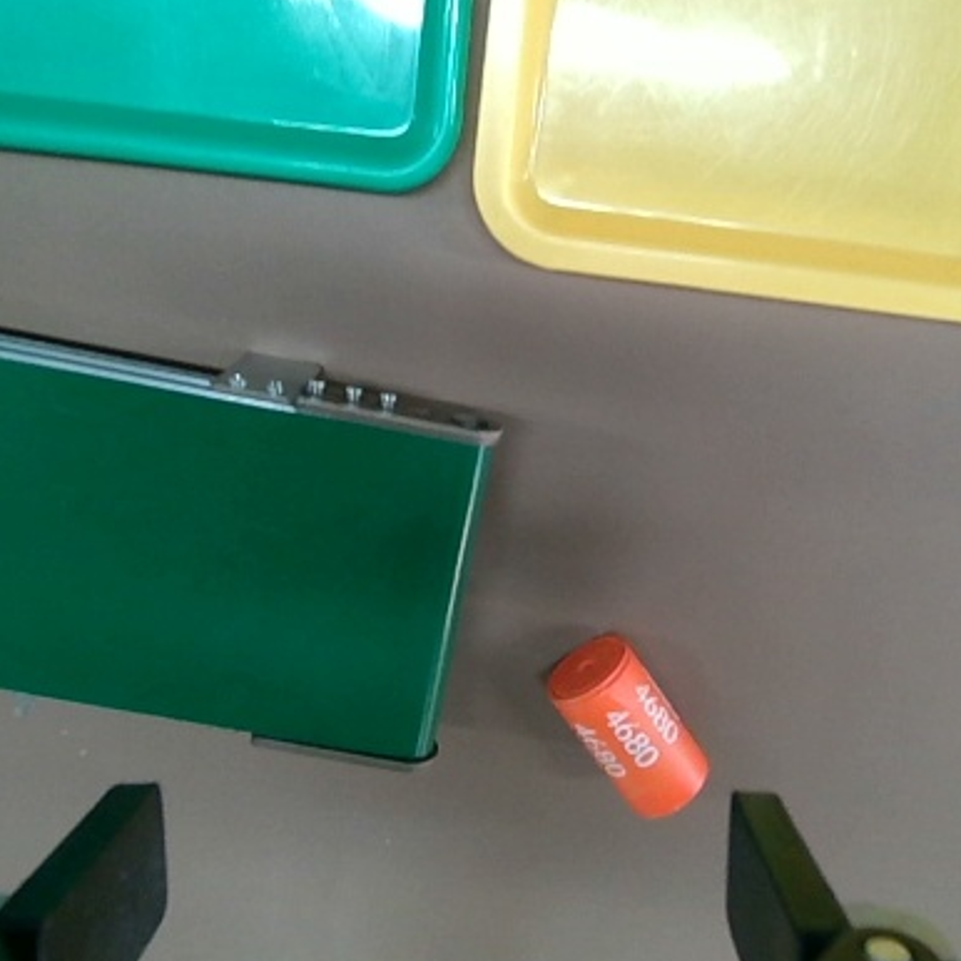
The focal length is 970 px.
[request] quick one: x, y, z of the orange cylinder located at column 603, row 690 from the camera in cm? axes x forward, y right, z down.
[reply] (44.9, 3.9, 10.5)
